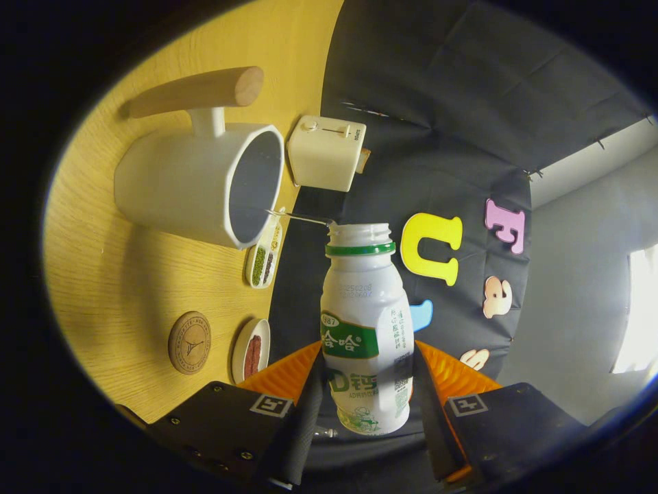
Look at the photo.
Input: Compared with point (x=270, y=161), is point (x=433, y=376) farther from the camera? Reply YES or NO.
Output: NO.
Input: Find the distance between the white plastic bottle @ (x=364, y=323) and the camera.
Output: Approx. 9.9 cm.
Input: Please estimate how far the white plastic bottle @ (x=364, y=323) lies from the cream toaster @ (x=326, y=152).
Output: Approx. 54.8 cm.
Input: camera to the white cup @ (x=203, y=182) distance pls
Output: Approx. 8.9 cm.
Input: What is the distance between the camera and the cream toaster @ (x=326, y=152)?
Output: Approx. 54.1 cm.
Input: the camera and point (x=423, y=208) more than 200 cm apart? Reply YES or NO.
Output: NO.
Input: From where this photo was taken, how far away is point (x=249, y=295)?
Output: Approx. 45.4 cm.
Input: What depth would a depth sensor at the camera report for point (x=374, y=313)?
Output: Approx. 9.9 cm.
